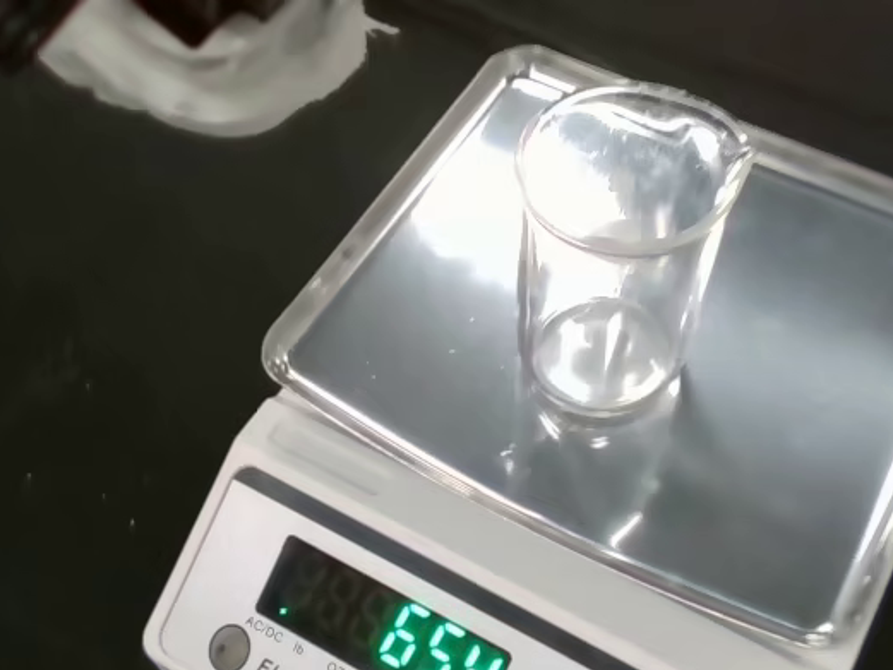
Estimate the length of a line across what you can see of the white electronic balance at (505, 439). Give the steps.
Physical size ≈ 18.5 cm
Edge pixels: (266, 343), (881, 592)
Apparent size = √((881 - 266)² + (592 - 343)²) = 663 px
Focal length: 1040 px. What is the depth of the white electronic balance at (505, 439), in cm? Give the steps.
Depth = focal length × physical size / apparent size = 1040 × 18.5 / 663 = 29.0 cm
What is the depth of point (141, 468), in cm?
38.1
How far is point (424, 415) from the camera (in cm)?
30.4
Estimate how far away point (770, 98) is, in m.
0.47
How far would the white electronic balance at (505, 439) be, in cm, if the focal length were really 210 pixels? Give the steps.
Depth = focal length × physical size / apparent size = 210 × 18.5 / 663 = 5.9 cm
